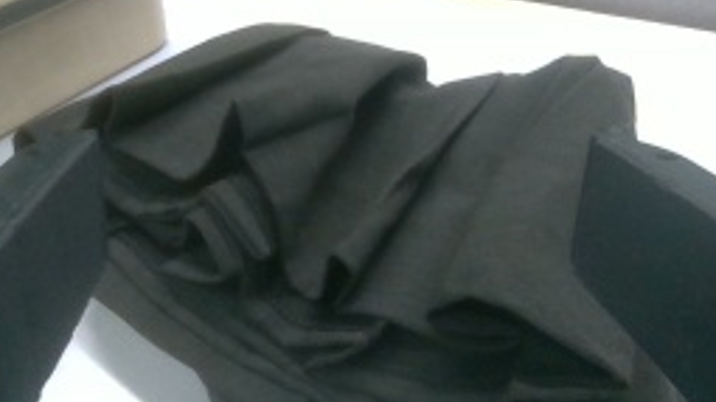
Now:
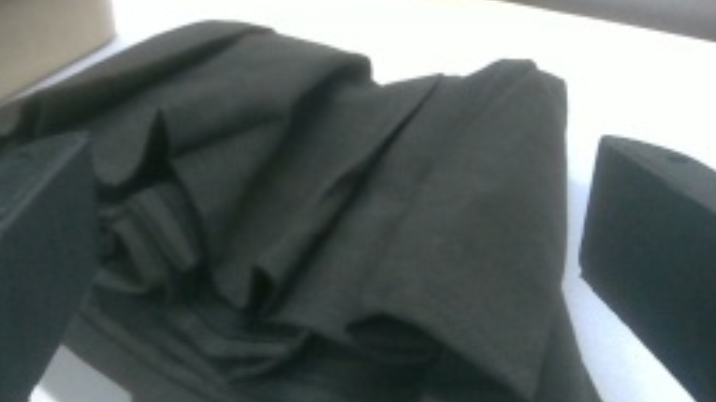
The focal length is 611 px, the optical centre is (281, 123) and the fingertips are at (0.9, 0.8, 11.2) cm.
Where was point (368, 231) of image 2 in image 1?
[439, 224]
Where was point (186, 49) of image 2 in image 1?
[248, 49]
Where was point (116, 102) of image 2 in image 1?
[180, 100]
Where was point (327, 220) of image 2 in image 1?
[397, 213]
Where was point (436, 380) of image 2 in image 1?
[524, 366]
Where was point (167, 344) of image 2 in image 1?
[242, 333]
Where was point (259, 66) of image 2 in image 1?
[321, 64]
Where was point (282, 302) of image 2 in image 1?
[356, 292]
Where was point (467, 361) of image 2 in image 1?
[560, 344]
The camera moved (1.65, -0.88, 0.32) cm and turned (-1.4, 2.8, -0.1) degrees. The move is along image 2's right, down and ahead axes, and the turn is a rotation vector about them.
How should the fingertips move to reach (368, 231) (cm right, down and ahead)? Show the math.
Same point in image 1: (439, 224)
Lens distortion: small
With the camera's turn undone = (439, 224) rotated by (1.4, -2.8, 0.1) degrees = (407, 208)
Parallax in x = 407 - 368 = 39 px
Pixels from centre = 407 - 281 = 126 px
Depth = (focal length · move right - pixels from centre · move ahead) / parallax = (611 · 1.65 - 126 · 0.32) / 39 = (1008.15 - 40.32) / 39 = 967.83 / 39 = 24.8 cm
Right of the camera = (x - centre x) · depth / focal length = (368 - 281) · 24.8 / 611 = 3.5 cm
Down from the camera = (y - centre y) · depth / focal length = (231 - 123) · 24.8 / 611 = 4.4 cm
From the fingertips = (right, down, depth) - fingertips = (3.5, 4.4, 24.8) - (0.9, 0.8, 11.2) = (2.6, 3.6, 13.6) cm
Would the fingertips close on that exact spot? no
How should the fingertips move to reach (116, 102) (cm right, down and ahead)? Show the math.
Same point in image 1: (180, 100)
Lens distortion: small
With the camera's turn undone = (180, 100) rotated by (1.4, -2.8, 0.1) degrees = (149, 85)
Parallax in x = 149 - 116 = 33 px
Pixels from centre = 149 - 281 = -132 px
Depth = (focal length · move right - pixels from centre · move ahead) / parallax = (611 · 1.65 - (-132) · 0.32) / 33 = (1008.15 - (-42.24)) / 33 = 1050.39 / 33 = 31.8 cm
Right of the camera = (x - centre x) · depth / focal length = (116 - 281) · 31.8 / 611 = -8.6 cm
Down from the camera = (y - centre y) · depth / focal length = (102 - 123) · 31.8 / 611 = -1.1 cm
From the fingertips = (right, down, depth) - fingertips = (-8.6, -1.1, 31.8) - (0.9, 0.8, 11.2) = (-9.5, -1.9, 20.6) cm
Would the fingertips close on that exact spot? no
